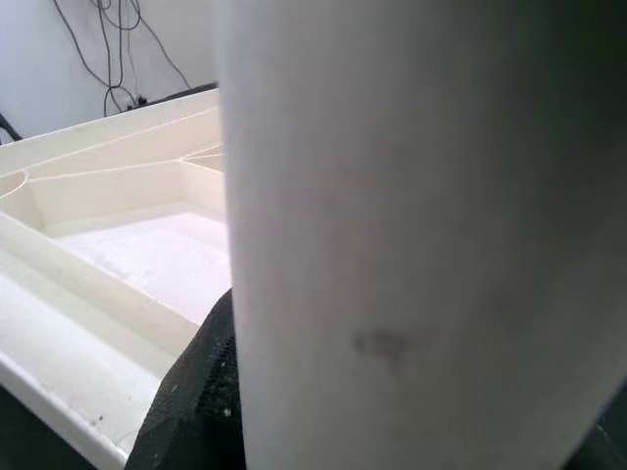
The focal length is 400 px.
How far from the leg located at (411, 235) is the point at (572, 330)? [m] 0.031
What's the depth of the leg located at (411, 235) in this frame? [m] 0.052
Find the depth of the point at (449, 413). [m] 0.063
Checking: how far is the point at (442, 360) from my camera right now? [m] 0.059
Is the point at (329, 238) less than 0.12m from the camera? Yes
Guess how far the point at (544, 85) is from the lens. [m] 0.045
